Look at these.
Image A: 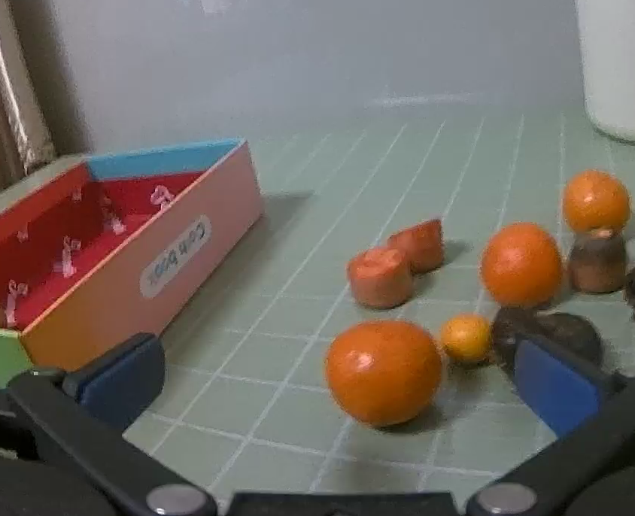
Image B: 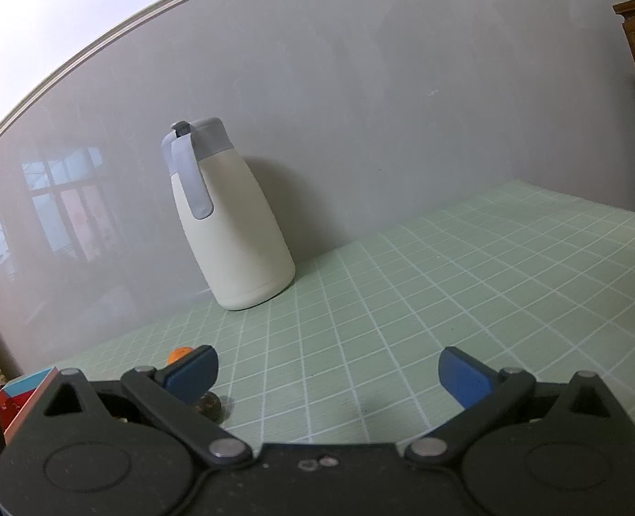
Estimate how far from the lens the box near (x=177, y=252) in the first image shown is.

306 millimeters

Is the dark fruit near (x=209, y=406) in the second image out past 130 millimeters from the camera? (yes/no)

yes

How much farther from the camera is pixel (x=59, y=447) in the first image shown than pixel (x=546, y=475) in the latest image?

30 millimeters

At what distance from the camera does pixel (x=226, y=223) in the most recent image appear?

418 millimeters

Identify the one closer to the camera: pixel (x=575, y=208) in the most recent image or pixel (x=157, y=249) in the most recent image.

pixel (x=575, y=208) in the most recent image

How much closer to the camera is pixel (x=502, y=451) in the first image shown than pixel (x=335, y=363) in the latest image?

93 millimeters

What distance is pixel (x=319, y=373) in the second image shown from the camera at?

266 millimeters

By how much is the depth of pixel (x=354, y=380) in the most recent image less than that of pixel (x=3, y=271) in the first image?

122 millimeters

